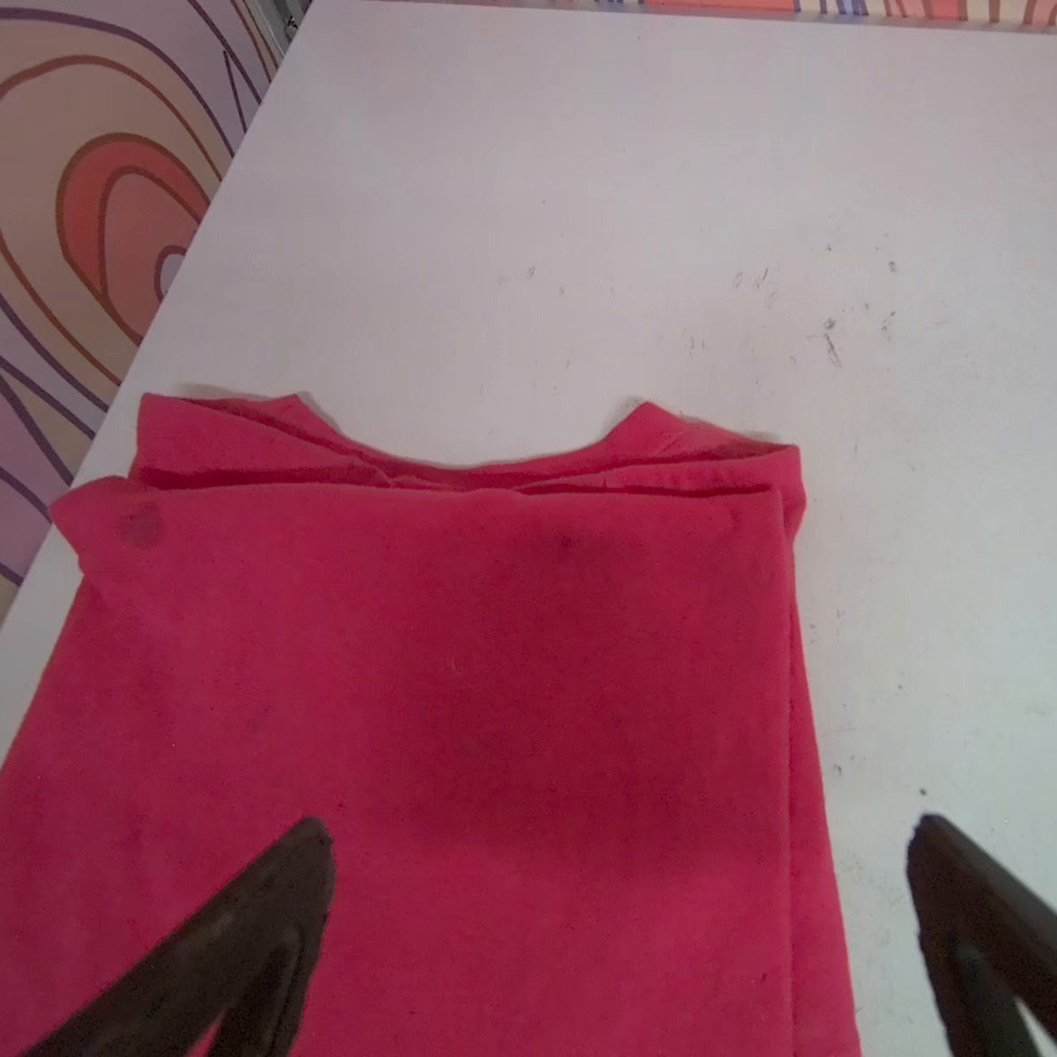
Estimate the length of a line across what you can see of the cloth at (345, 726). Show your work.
Real size ≈ 25.6 cm
Edge pixels: (23, 726), (812, 726)
Apparent size = 812 − 23 = 789 px
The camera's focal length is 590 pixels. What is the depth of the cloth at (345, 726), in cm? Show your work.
Distance from the camera = focal length × real size / apparent size = 590 × 25.6 / 789 = 19.1 cm
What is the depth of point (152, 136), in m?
0.314
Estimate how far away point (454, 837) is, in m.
0.187
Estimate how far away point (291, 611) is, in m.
0.202
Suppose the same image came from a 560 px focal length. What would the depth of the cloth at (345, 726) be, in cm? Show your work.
Distance from the camera = focal length × real size / apparent size = 560 × 25.6 / 789 = 18.2 cm
